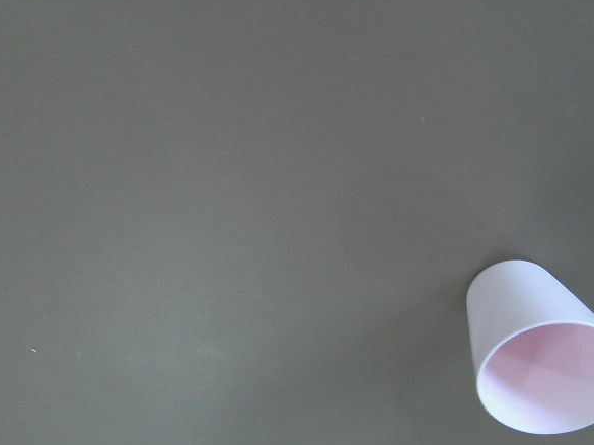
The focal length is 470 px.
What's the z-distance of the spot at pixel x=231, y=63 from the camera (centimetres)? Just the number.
30.0
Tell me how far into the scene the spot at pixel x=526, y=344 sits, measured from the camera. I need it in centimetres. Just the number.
30.9
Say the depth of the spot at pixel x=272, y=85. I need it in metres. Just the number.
0.301
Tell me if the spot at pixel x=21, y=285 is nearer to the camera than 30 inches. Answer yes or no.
Yes
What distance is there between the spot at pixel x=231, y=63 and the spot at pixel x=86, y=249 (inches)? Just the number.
7.1
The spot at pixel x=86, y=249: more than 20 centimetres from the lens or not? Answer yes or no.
Yes
